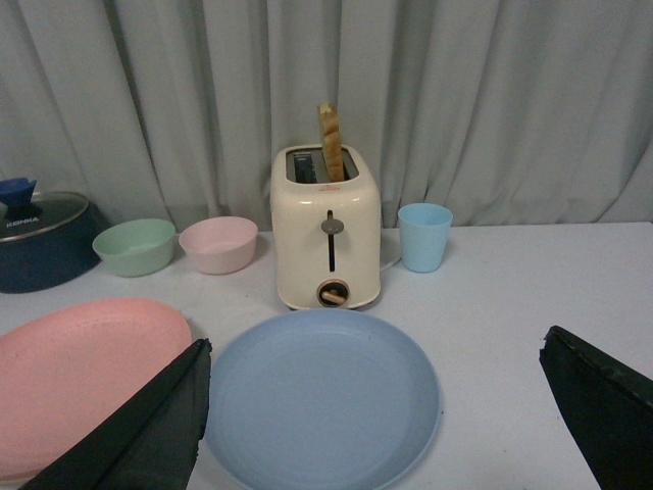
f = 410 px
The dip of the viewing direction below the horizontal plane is 30°.
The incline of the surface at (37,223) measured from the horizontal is 4°.
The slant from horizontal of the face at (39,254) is 87°.
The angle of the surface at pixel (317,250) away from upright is 5°.
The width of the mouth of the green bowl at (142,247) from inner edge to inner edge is 0.105 metres.
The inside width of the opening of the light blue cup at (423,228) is 0.070 metres.
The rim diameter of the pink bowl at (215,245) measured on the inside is 0.107 metres.
